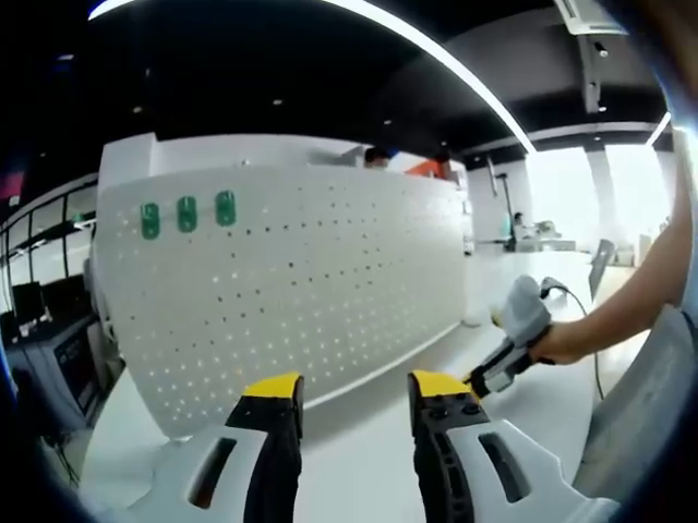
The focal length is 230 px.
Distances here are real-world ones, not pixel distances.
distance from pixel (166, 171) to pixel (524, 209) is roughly 6.2 m
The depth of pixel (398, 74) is 1.9 m.
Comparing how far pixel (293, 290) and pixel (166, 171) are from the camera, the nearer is pixel (293, 290).
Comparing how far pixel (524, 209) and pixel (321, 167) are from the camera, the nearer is pixel (321, 167).
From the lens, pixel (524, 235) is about 2.8 m away.
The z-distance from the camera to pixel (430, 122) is 2.9 m.
